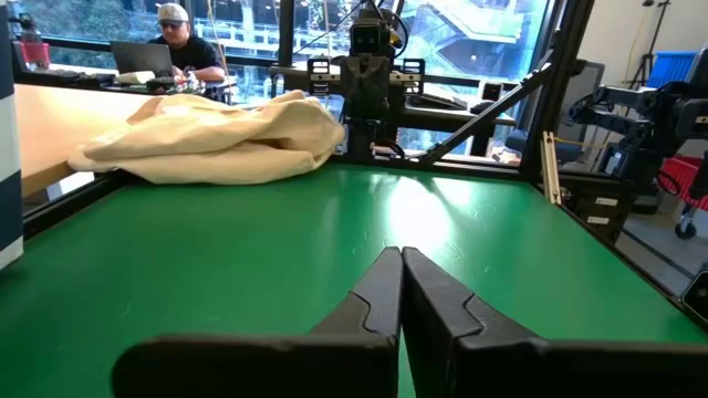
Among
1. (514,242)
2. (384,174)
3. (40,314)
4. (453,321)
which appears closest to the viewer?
(453,321)

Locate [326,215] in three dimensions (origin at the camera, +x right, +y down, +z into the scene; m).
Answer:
(-0.041, 0.017, 0.491)

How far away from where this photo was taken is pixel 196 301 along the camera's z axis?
0.306m

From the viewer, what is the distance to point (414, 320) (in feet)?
0.271

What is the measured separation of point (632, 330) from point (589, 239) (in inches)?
8.05

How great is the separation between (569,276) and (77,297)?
493 millimetres

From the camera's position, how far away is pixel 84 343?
0.848 ft

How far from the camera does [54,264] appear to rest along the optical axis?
32.9cm

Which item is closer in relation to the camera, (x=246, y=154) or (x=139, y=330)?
(x=139, y=330)

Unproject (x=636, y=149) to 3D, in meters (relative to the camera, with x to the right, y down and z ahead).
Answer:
(0.599, -0.113, 0.759)

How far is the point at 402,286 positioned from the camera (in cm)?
8.1

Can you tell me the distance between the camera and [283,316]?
0.310 metres

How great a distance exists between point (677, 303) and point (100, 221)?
2.144ft

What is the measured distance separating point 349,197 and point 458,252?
0.634 feet

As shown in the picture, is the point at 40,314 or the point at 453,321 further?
the point at 40,314

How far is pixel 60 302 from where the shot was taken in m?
0.287

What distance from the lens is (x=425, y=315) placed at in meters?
0.073

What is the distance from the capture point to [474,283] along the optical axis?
1.264ft

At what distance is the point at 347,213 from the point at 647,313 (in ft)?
1.177

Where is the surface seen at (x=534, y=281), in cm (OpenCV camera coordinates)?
(20.1, 8.9, 40.2)

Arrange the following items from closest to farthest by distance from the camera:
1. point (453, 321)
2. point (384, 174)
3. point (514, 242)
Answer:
point (453, 321) < point (514, 242) < point (384, 174)

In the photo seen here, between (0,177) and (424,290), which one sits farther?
(0,177)

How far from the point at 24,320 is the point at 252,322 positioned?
0.551ft
